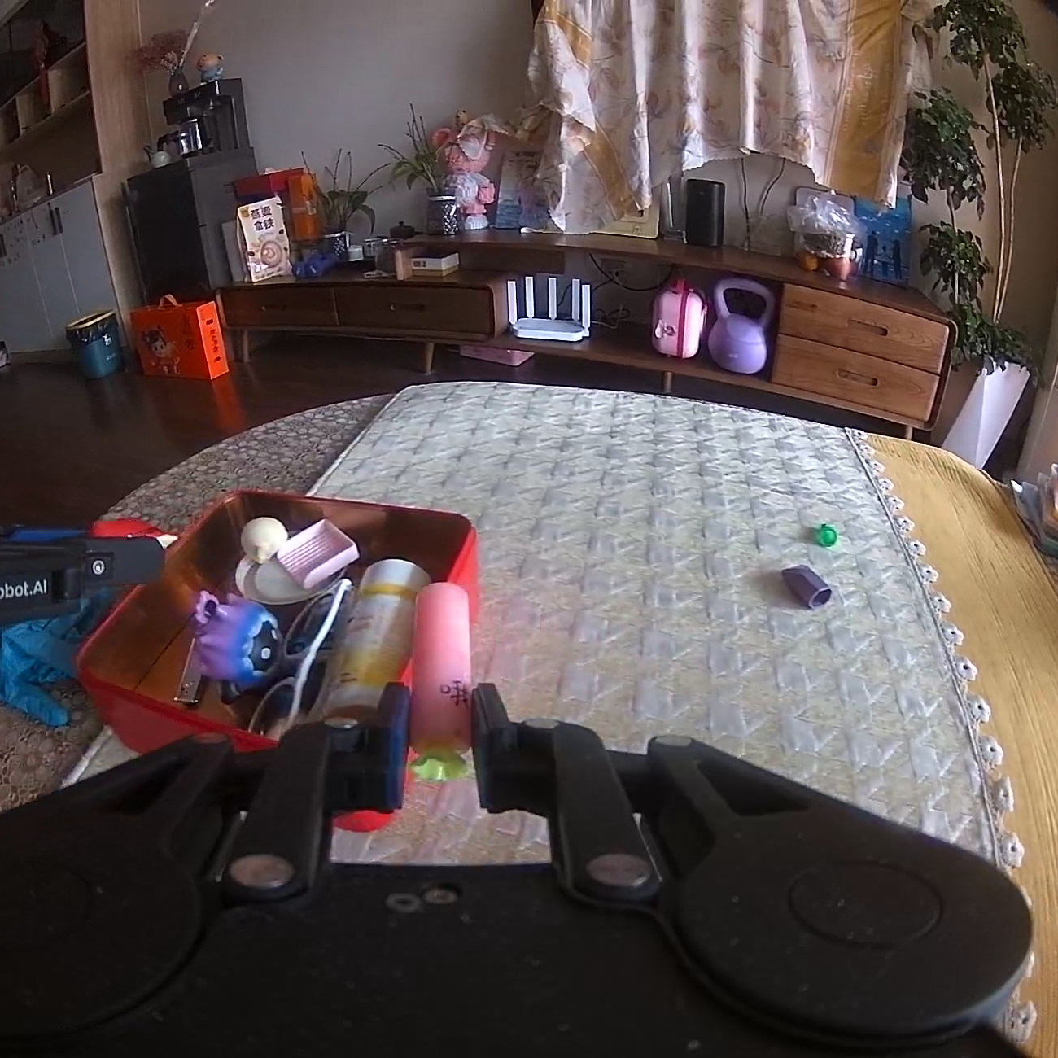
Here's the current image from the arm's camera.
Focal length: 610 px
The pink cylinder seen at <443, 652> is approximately 14 millimetres in width.
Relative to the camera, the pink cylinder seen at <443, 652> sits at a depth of 150 millimetres.
